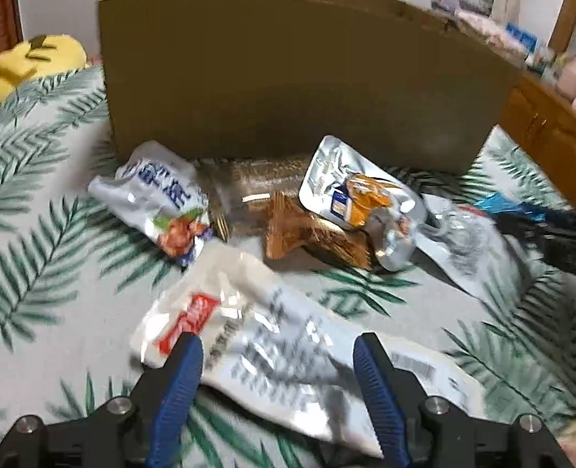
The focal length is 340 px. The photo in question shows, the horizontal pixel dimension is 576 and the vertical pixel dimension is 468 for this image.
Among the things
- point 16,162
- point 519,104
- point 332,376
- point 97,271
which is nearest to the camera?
point 332,376

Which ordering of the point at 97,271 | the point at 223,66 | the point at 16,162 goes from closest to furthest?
the point at 97,271 → the point at 223,66 → the point at 16,162

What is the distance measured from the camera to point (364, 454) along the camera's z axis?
4.67 inches

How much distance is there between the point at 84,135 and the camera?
0.246 meters

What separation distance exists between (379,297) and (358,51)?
0.151m

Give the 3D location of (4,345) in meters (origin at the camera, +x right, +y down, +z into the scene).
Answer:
(-0.147, 0.055, 0.120)

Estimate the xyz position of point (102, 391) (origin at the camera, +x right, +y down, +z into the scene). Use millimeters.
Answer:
(-82, 69, 120)

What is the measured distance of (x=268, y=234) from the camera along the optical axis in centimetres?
18.7

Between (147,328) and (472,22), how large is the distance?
2.013m

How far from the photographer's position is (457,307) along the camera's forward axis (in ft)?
0.604

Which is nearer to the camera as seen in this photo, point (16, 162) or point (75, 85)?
point (16, 162)

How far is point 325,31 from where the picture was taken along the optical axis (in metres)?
0.175

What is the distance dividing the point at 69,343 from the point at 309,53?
210mm

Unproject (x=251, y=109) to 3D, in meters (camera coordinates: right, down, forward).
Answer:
(-0.024, -0.083, 0.213)

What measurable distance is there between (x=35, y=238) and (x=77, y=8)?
2.016m

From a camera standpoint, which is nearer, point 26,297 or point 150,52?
point 26,297

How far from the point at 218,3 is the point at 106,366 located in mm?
196

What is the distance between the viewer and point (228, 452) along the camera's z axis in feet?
0.372

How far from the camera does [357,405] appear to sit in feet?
0.411

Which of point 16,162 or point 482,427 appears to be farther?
point 16,162

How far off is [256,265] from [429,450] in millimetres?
117

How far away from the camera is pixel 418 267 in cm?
20.1

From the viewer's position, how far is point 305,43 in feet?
0.591
